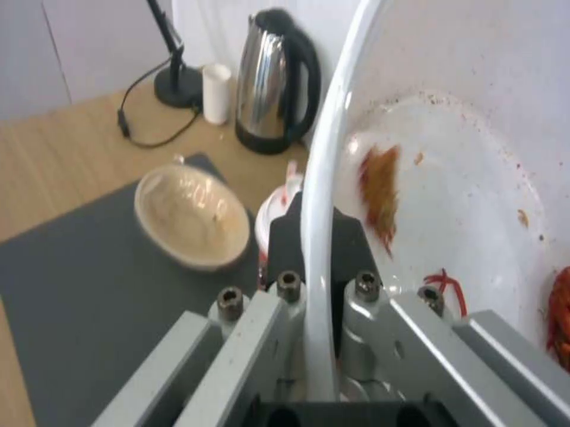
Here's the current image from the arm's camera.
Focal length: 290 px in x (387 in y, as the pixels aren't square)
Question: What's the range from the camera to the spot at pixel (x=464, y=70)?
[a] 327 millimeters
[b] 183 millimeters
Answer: b

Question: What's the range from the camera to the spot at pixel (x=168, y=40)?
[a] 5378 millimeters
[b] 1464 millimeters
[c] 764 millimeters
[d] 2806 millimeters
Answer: c

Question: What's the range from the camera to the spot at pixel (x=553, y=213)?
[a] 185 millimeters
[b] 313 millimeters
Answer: a

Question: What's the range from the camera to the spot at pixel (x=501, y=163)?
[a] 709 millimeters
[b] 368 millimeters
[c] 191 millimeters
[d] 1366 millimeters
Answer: c

